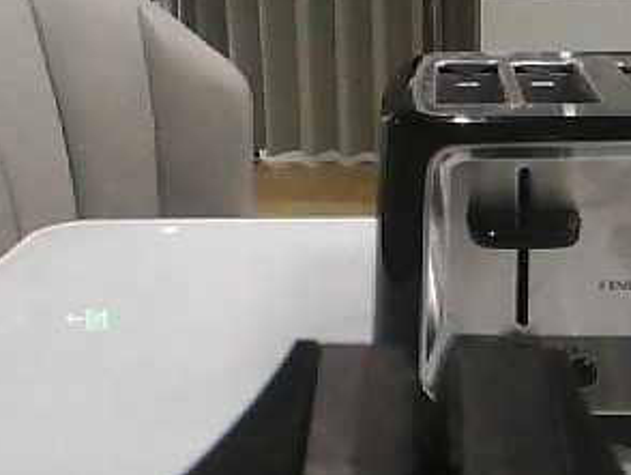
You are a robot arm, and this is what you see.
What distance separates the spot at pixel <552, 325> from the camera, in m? About 0.515 meters from the camera.
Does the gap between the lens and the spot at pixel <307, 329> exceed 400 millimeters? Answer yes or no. Yes.
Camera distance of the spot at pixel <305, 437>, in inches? Maybe 3.8 inches.
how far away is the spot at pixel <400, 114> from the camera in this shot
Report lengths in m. About 0.509 meters.
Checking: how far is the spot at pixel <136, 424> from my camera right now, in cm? The depth is 59.4 centimeters.
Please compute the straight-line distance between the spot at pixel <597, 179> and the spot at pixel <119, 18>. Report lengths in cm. 127.4 centimeters
